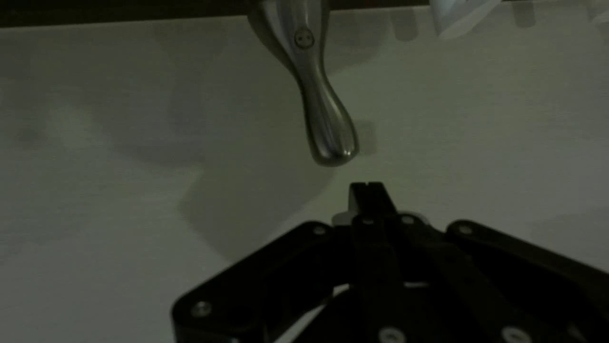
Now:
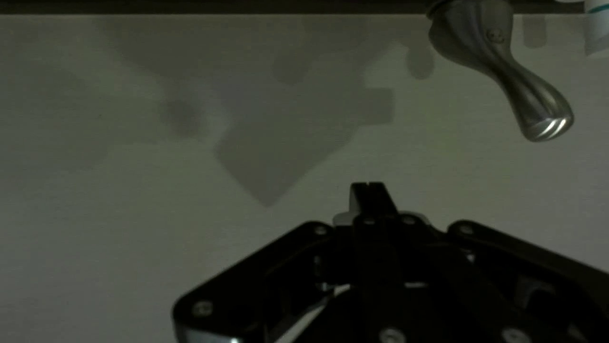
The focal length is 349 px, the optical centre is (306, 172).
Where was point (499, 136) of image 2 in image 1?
[385, 133]
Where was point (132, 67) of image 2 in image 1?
out of view
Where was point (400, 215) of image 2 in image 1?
on the gripper
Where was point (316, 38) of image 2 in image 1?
[168, 46]
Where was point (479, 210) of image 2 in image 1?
hidden
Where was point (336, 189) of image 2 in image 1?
[208, 209]
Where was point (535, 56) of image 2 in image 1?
[411, 48]
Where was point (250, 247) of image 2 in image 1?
[109, 289]
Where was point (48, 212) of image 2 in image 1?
out of view
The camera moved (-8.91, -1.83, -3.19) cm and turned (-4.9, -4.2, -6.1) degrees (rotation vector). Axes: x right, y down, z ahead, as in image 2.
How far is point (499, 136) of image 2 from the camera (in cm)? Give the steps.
In image 1: (385, 133)
Lens distortion: small
Without the rotation = (385, 133) rotated by (4.9, 4.2, 6.1) degrees = (419, 112)
Shift in x = 419 - 499 = -80 px
Pixels from centre = 419 - 306 = 113 px
Depth = (focal length · move right - pixels from centre · move ahead) / shift = (349 · (-8.91) - 113 · (-3.19)) / (-80) = (-3109.59 - (-360.47)) / (-80) = -2749.12 / (-80) = 34.4 cm
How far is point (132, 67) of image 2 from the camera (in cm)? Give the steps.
In image 1: out of view, so can't triangulate
Estimated depth ≈ 30.1 cm
